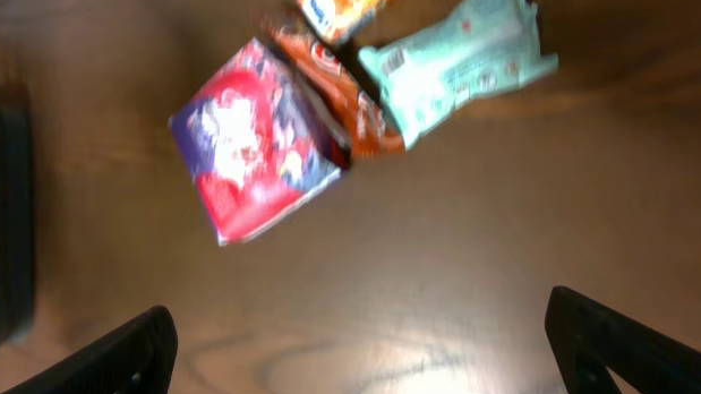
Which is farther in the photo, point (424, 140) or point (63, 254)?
point (63, 254)

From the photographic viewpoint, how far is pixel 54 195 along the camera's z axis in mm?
481

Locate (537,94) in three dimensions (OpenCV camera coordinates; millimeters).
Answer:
(135, -74, 263)

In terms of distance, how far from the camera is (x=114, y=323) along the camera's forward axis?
43.2cm

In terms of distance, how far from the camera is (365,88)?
1.031ft

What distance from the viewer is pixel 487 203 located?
27.4 cm

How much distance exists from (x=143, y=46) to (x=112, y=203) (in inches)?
7.38

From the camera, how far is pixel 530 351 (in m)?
0.26

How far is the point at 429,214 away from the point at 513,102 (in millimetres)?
104

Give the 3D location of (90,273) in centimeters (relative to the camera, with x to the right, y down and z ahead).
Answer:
(-32.2, 9.4, 45.1)

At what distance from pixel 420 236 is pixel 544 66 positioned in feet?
0.49

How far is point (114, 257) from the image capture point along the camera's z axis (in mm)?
434

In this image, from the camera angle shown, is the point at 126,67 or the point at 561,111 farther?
the point at 126,67

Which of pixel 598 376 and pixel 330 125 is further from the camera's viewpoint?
pixel 330 125

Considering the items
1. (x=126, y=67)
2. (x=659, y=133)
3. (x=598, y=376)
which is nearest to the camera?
(x=598, y=376)

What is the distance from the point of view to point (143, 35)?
422 millimetres

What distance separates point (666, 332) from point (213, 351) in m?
0.37

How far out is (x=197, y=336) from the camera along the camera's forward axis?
0.38 meters

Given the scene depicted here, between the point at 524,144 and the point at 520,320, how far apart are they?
127mm

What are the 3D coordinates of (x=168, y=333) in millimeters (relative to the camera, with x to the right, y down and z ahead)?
(-46, 34, 92)

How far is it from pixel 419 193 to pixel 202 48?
0.914ft

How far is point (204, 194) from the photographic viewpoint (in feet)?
1.01

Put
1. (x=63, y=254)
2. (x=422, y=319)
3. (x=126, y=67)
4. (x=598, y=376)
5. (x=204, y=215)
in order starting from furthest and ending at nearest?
(x=63, y=254), (x=126, y=67), (x=204, y=215), (x=422, y=319), (x=598, y=376)
